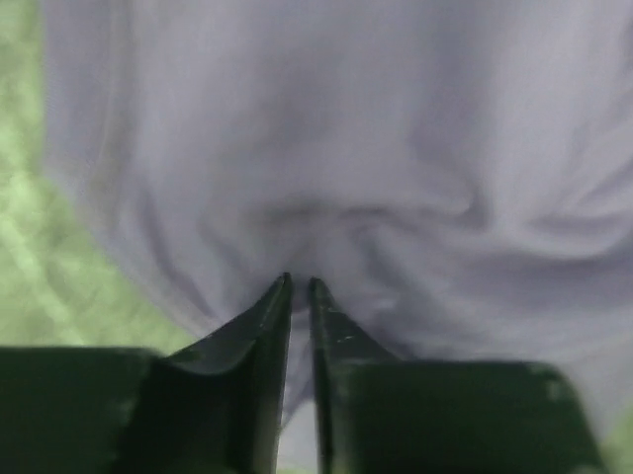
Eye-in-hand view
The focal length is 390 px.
Am I to the right of the cloth located at (x=425, y=155), meaning I should slide left? (yes/no)
=> no
Compute the distance along the gripper's forward axis from the finger tips to the cloth located at (x=425, y=155). Report lengths in mm. No need to be exact. Number only.
=> 24
